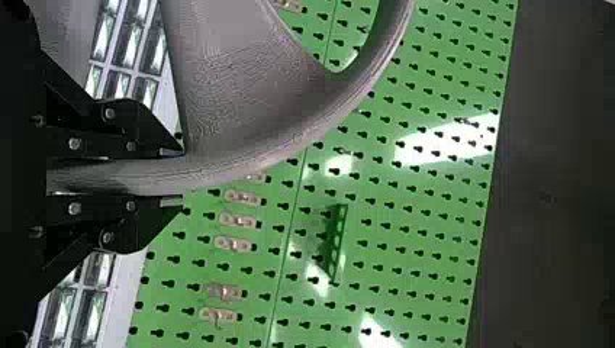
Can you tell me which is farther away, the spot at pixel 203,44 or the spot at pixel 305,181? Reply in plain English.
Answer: Looks like the spot at pixel 305,181.
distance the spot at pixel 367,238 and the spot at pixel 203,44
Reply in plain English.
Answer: Around 63.8 centimeters, point to point.
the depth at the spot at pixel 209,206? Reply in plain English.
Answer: It's 65.4 centimeters away.
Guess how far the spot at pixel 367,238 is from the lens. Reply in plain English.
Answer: Maybe 72.7 centimeters.
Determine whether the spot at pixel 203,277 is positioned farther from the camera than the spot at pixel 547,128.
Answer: No.
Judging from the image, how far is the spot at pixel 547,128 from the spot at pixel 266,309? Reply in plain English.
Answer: It comes to 95.4 centimeters.
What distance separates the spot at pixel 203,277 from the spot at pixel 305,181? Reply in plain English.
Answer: Just about 29.3 centimeters.
